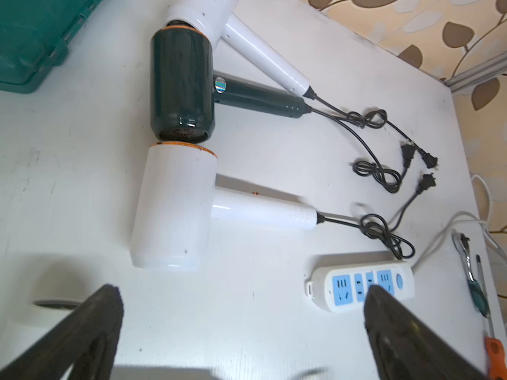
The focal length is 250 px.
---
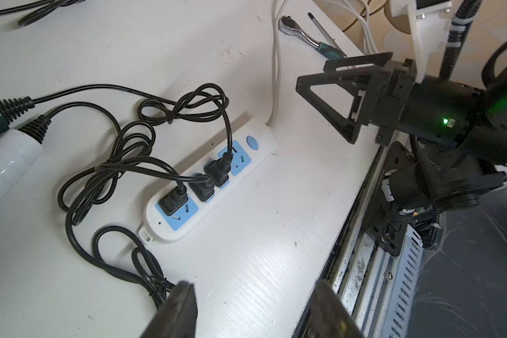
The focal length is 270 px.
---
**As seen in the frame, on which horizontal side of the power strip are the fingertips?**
Right

